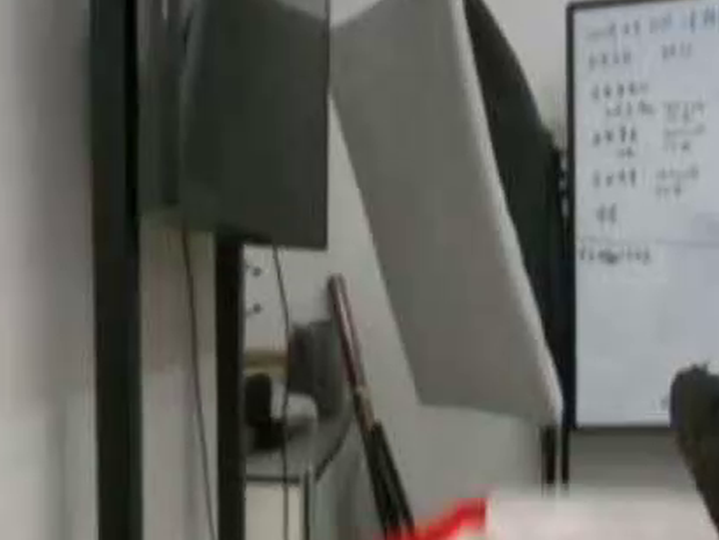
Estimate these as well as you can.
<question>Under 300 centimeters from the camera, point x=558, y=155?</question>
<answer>yes</answer>
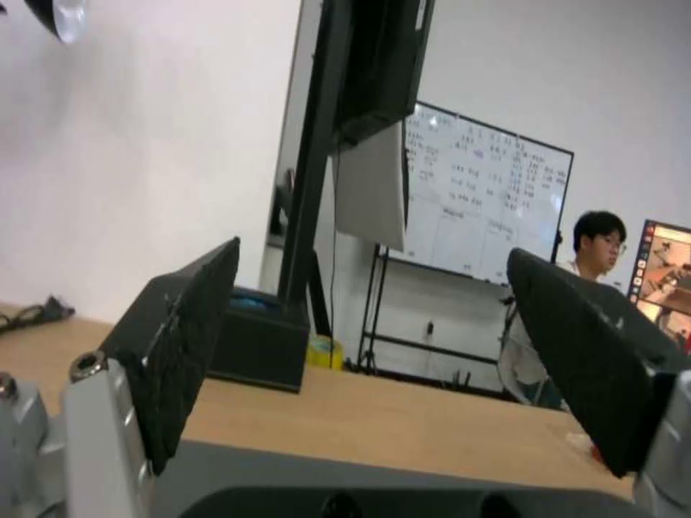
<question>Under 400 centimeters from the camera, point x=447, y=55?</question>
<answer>yes</answer>
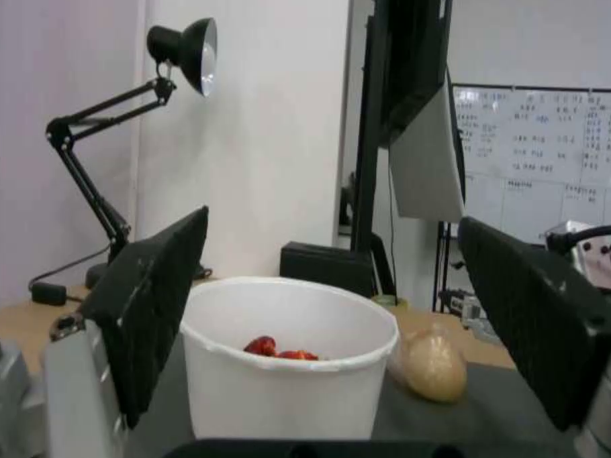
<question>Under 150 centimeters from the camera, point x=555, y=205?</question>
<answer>no</answer>
